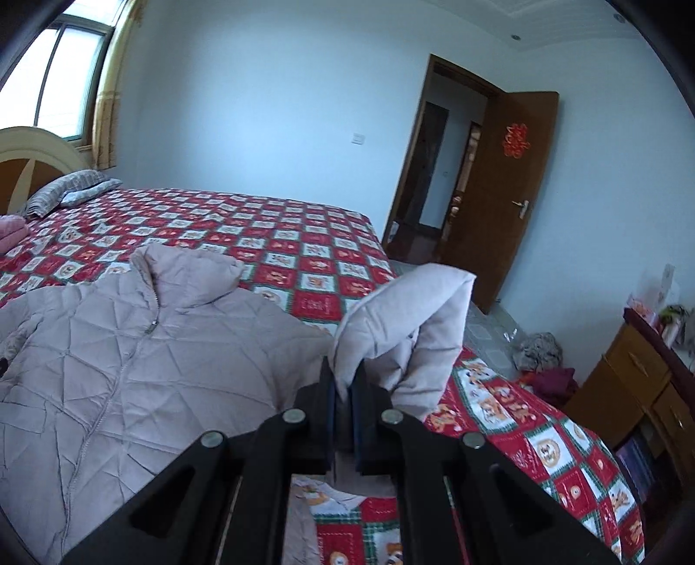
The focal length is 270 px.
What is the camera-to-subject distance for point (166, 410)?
0.212m

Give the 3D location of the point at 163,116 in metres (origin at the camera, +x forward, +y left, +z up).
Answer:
(1.559, 1.564, 1.598)

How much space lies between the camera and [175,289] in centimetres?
43.4

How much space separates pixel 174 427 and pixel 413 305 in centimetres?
24.0

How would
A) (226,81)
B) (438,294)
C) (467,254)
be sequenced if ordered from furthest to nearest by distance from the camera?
(467,254), (226,81), (438,294)

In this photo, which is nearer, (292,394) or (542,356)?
(292,394)

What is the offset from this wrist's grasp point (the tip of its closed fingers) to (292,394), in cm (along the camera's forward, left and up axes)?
(15.7, 5.5, -7.5)

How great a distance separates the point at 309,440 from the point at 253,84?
2448 millimetres

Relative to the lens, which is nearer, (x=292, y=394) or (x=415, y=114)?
(x=292, y=394)

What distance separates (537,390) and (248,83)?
9.730 ft

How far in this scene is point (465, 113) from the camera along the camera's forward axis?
3106 millimetres

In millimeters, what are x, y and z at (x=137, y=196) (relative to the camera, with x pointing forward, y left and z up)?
(1031, 1073, 532)

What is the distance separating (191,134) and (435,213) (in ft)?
12.025

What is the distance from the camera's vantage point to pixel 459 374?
423mm

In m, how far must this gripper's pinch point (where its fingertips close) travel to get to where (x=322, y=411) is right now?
0.048

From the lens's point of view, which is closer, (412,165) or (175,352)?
(175,352)

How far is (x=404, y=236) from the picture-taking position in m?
3.731

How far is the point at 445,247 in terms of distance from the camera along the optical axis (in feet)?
9.238

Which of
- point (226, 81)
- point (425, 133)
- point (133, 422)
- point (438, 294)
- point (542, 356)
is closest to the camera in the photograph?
point (438, 294)

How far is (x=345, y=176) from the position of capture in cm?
212.2

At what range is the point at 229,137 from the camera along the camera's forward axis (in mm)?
1809

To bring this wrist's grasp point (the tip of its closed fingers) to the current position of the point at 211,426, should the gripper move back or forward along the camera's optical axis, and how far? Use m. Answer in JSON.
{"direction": "forward", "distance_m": 0.079}

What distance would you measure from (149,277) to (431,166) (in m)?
4.126

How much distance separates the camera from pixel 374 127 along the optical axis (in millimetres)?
1910

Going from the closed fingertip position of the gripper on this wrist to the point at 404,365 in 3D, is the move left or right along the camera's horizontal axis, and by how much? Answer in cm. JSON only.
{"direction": "right", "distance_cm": 3.1}

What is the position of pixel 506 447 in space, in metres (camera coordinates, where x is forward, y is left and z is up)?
(0.279, -0.238, -0.214)

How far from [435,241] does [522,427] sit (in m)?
4.119
